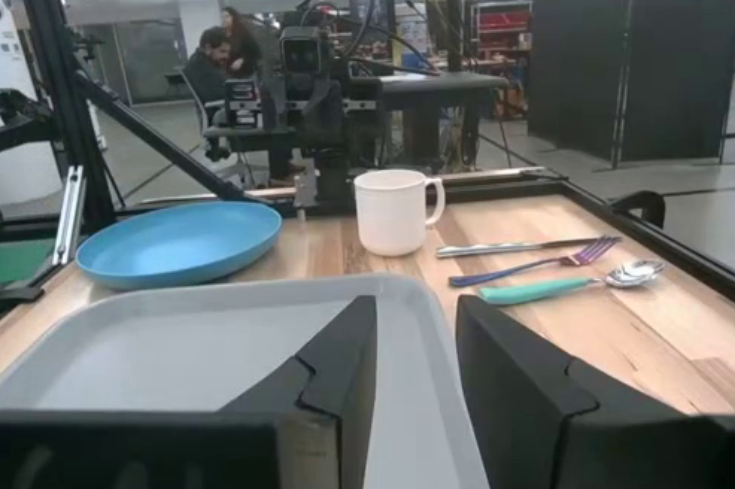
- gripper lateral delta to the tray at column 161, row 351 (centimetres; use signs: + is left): +20
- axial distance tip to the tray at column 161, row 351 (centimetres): 27
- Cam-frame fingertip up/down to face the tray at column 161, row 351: down
